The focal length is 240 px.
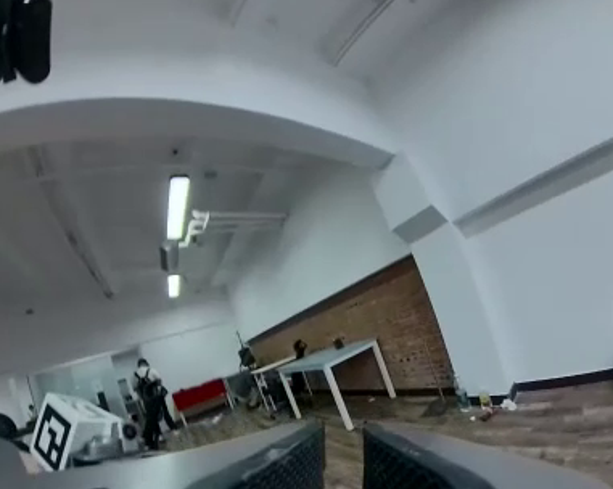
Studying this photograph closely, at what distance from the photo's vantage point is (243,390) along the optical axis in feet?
15.49

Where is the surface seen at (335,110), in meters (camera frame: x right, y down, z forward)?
(0.182, -0.967, 1.712)

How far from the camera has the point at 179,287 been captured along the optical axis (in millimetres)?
4953

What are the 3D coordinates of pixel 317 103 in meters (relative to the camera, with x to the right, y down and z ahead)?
(0.054, -0.957, 1.624)

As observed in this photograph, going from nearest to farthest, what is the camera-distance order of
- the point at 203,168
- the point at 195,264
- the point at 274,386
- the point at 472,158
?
1. the point at 472,158
2. the point at 203,168
3. the point at 274,386
4. the point at 195,264

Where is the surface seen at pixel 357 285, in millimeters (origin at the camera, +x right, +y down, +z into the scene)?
(587, 462, 2728)

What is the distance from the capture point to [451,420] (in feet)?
4.32

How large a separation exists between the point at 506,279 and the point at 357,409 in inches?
82.06

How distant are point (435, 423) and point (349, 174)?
100.12 inches

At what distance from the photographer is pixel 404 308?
2214 millimetres

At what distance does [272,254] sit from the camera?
4154 millimetres

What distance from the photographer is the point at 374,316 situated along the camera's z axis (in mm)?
2536

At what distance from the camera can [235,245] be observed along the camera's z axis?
4.76 meters

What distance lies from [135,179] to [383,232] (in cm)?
296.6

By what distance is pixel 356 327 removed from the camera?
9.101 ft

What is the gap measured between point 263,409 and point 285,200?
356.6cm

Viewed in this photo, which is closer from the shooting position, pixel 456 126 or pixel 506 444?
pixel 506 444

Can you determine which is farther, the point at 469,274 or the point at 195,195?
the point at 195,195

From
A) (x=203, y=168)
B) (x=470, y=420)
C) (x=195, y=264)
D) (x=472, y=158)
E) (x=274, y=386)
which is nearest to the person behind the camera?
(x=470, y=420)

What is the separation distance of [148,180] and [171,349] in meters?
4.20

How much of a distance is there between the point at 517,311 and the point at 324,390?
3.09 meters

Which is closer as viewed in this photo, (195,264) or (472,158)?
(472,158)

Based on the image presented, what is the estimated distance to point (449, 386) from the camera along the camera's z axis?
1.75 m
